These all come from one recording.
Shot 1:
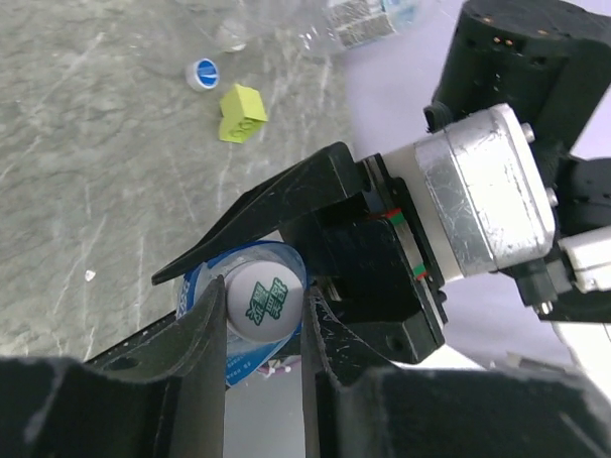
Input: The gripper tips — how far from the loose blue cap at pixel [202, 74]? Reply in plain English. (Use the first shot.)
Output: Approximately 317 millimeters.
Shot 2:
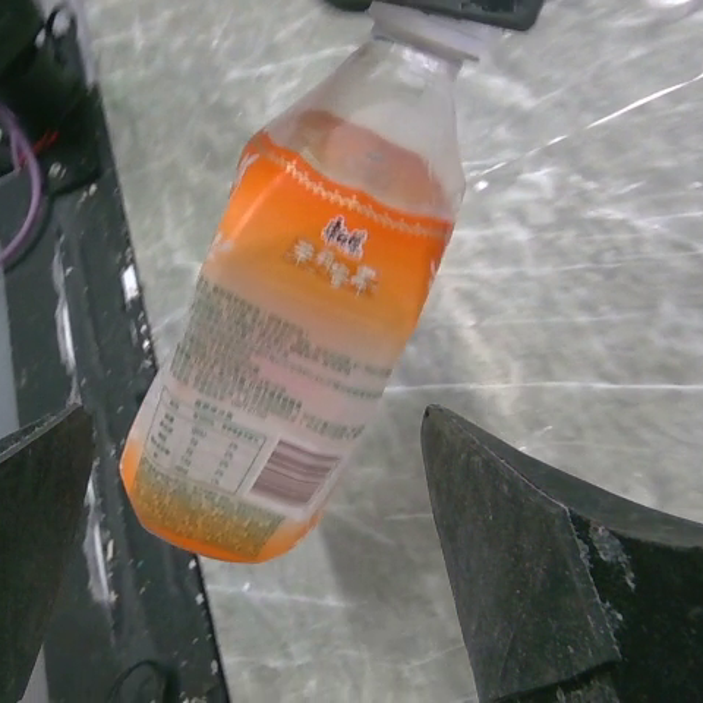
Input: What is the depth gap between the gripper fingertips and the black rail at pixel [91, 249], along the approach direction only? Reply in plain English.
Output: About 284 millimeters along the axis.
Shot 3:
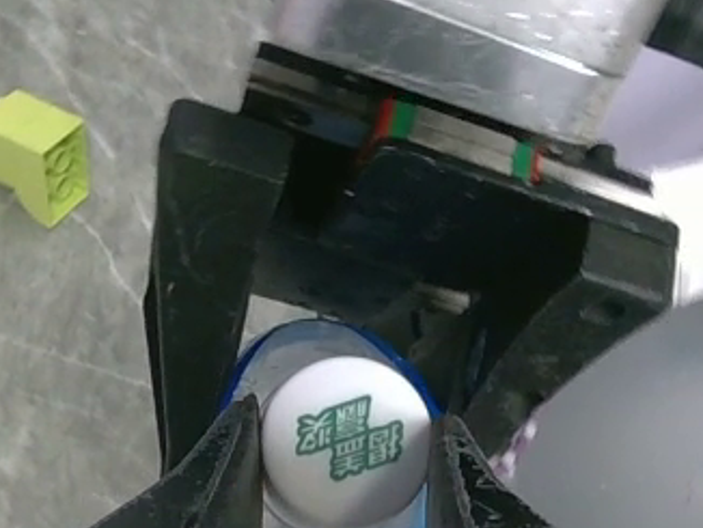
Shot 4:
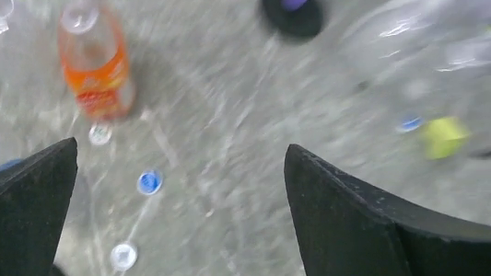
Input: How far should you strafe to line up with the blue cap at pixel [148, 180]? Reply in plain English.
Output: 57 millimeters to the left.
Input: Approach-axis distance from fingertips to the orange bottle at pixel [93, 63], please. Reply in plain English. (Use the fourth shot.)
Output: Approximately 182 millimeters.
